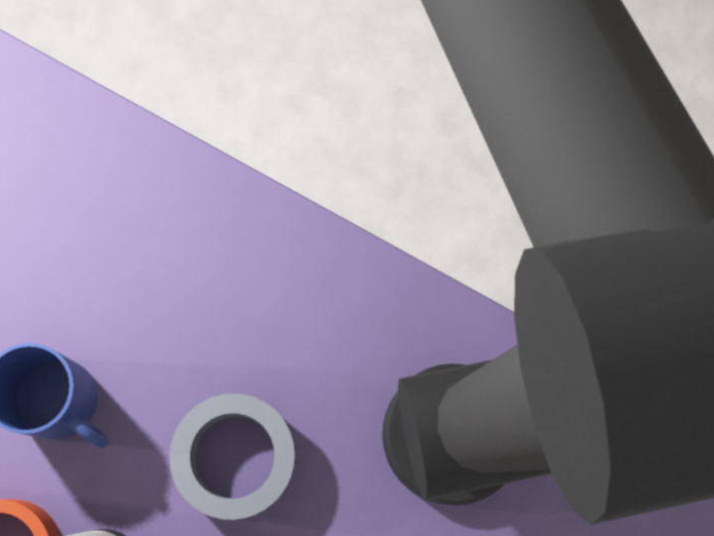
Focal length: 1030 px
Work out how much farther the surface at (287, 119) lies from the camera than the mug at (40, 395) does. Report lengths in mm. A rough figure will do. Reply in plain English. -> Estimated 853 millimetres.
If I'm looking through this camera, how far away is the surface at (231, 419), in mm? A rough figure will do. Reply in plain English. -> I'd say 980 millimetres.
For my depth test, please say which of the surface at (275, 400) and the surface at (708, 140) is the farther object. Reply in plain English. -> The surface at (708, 140) lies farther out.
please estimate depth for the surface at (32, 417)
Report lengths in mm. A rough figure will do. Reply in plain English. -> Close to 966 millimetres.
